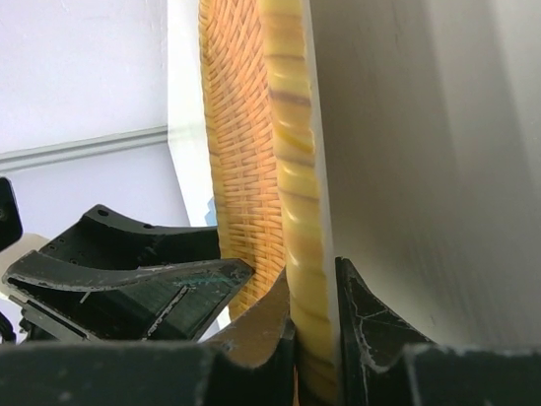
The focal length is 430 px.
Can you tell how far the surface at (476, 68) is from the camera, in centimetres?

about 8.3 cm

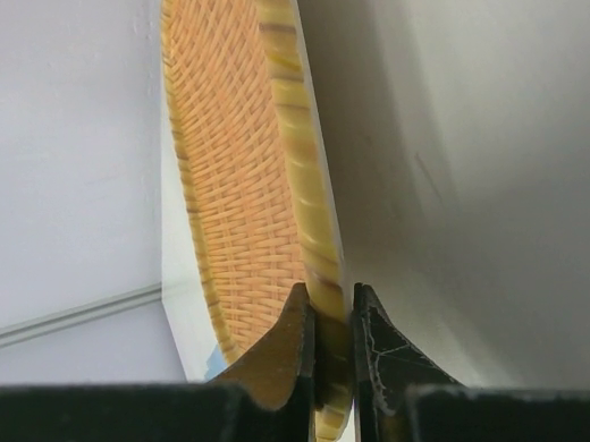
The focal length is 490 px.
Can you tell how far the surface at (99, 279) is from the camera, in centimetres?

about 88.1 cm

